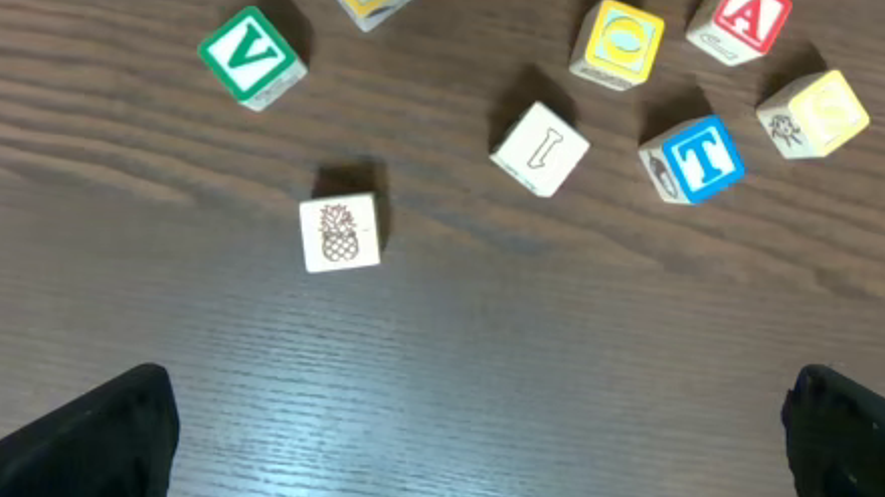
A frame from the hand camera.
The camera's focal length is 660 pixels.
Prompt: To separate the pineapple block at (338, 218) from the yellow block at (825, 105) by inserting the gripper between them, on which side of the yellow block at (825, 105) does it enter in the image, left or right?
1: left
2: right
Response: 1: left

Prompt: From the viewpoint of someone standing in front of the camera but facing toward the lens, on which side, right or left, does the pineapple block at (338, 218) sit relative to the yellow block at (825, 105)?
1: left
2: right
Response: 2: right

